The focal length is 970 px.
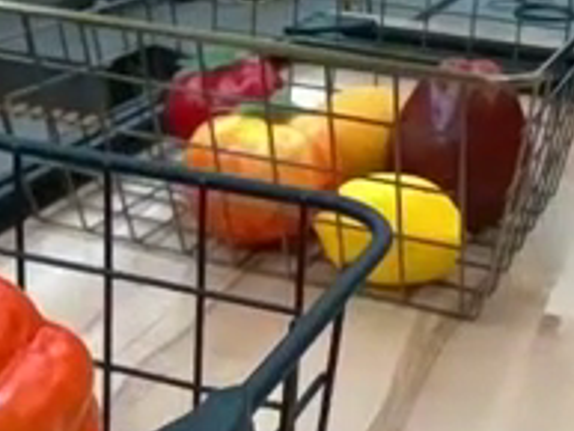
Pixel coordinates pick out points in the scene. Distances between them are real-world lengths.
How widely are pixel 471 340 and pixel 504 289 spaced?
0.05 metres

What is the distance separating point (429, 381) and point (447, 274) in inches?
3.33

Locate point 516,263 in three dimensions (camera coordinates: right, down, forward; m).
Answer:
(0.116, 0.024, 0.478)

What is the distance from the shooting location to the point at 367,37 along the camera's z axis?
2.701ft

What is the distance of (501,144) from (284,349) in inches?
12.73

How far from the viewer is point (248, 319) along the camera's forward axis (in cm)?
43.7

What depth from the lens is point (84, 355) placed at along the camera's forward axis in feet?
0.86

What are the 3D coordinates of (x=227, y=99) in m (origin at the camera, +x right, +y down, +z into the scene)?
(-0.030, -0.063, 0.545)

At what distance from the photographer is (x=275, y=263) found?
1.580 feet

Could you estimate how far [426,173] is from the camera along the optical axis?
0.48 metres

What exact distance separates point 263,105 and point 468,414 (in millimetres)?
198

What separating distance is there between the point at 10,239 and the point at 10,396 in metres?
0.28

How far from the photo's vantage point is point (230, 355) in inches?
16.13

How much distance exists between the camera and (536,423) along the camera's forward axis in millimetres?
358

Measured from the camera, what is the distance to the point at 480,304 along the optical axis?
439 millimetres

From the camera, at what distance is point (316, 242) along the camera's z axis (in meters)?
0.50

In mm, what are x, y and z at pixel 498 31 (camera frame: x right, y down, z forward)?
(186, -162, 837)
